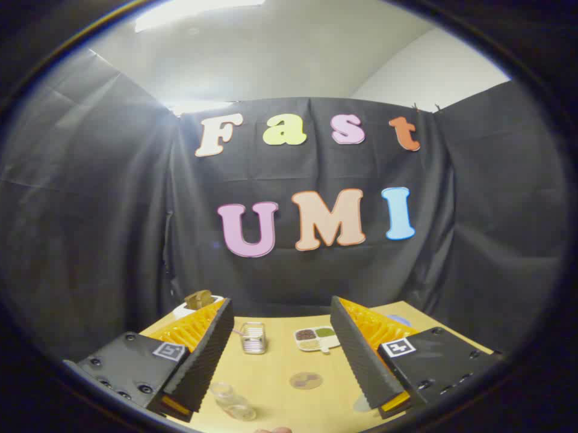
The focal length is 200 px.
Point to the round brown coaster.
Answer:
(306, 380)

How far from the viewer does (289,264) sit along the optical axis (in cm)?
89.3

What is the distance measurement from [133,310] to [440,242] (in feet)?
5.29

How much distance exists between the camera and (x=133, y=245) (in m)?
0.70

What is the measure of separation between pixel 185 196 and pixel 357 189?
89.4cm

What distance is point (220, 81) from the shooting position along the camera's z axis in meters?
1.40

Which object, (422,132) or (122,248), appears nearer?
(122,248)

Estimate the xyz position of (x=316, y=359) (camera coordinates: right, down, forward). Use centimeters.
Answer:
(8.4, 47.5, 42.1)

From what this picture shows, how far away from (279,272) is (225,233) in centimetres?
34.0

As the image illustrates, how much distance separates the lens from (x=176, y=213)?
92.4 cm

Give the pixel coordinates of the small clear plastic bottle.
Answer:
(233, 401)

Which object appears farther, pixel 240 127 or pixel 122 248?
pixel 240 127

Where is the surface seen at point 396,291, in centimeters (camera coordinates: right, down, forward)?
(55.4, 43.3, 83.5)

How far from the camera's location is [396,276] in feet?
2.79

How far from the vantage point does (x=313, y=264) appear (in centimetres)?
88.6

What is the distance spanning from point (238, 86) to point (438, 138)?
186.2 centimetres

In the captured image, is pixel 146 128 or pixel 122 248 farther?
pixel 146 128

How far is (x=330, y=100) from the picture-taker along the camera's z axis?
104.1 cm

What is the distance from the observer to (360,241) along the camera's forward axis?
35.20 inches

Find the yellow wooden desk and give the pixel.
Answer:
(274,385)
